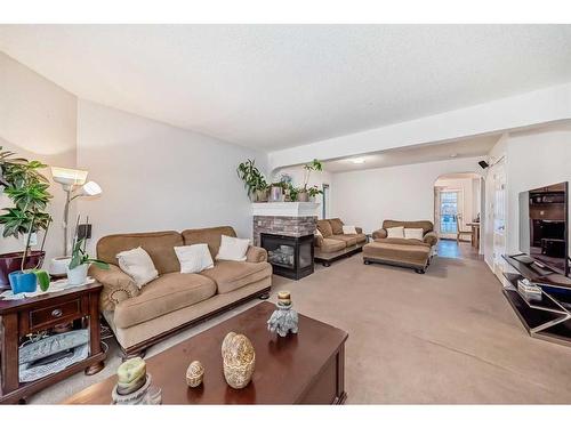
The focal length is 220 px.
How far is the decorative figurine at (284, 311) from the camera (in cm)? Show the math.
Edge pixels: (282, 291), (282, 337)
True span ≈ 29.6 cm
Span in the image = 337 − 291 = 46 px
Depth = focal length × true span / span in the image = 220 × 29.6 / 46 = 141.6 cm
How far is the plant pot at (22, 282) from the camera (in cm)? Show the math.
Edge pixels: (9, 282), (37, 282)
True span ≈ 18.2 cm
Span in the image = 37 − 9 = 28 px
Depth = focal length × true span / span in the image = 220 × 18.2 / 28 = 143.0 cm
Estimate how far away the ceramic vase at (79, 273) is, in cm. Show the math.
Edge pixels: (78, 265), (78, 285)
True span ≈ 15.4 cm
Span in the image = 285 − 265 = 20 px
Depth = focal length × true span / span in the image = 220 × 15.4 / 20 = 169.4 cm
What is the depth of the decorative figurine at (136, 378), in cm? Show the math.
Edge pixels: (111, 392), (161, 392)
True span ≈ 17.9 cm
Span in the image = 161 − 111 = 50 px
Depth = focal length × true span / span in the image = 220 × 17.9 / 50 = 78.8 cm
